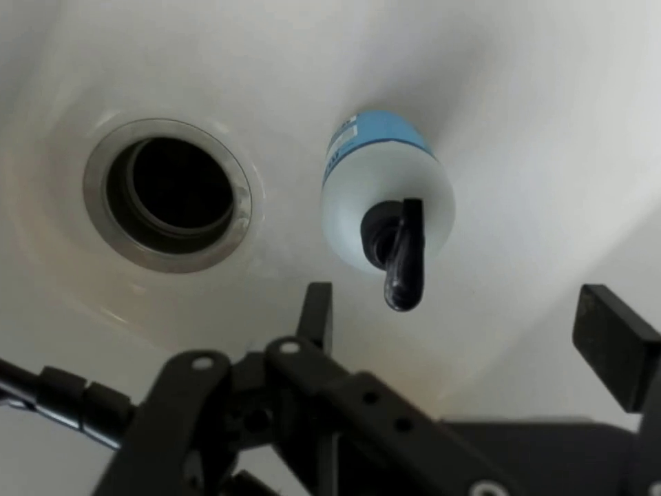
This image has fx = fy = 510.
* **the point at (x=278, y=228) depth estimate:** 36.8 cm
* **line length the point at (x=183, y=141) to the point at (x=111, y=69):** 6.0 cm
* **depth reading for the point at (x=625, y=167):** 34.3 cm
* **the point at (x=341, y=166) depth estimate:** 24.2 cm
